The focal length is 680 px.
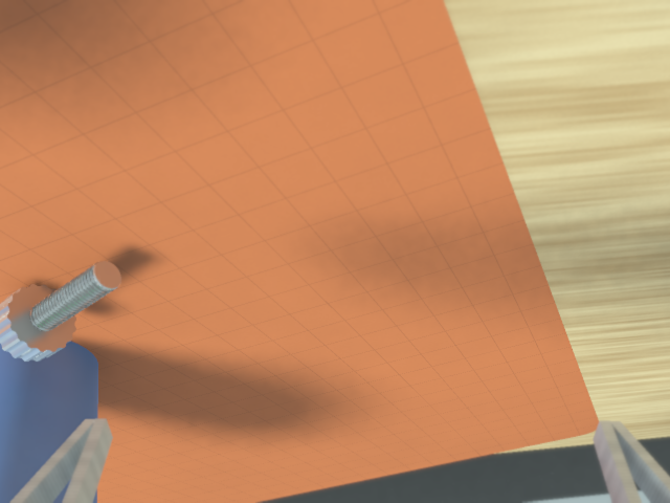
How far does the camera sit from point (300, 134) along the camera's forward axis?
14.5 cm

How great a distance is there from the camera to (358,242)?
0.594ft

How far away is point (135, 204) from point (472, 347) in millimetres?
134

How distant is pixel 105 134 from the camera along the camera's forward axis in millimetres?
141

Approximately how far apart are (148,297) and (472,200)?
9.5cm

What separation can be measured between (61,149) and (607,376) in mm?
228

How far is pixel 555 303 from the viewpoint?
21.9 centimetres

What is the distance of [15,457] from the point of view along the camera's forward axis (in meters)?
0.18

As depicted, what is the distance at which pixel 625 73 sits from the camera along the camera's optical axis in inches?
5.40

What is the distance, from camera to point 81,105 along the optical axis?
13.4 centimetres

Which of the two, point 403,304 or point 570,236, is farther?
point 403,304

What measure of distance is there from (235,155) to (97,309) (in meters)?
0.08

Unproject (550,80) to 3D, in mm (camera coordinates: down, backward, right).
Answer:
(-35, -137, 44)

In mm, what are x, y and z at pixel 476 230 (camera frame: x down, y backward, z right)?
(-6, -180, 38)

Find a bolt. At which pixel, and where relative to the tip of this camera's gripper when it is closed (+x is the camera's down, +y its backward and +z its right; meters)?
(43, 319), offset (-0.013, -0.059, -0.078)

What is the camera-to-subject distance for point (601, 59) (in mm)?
133
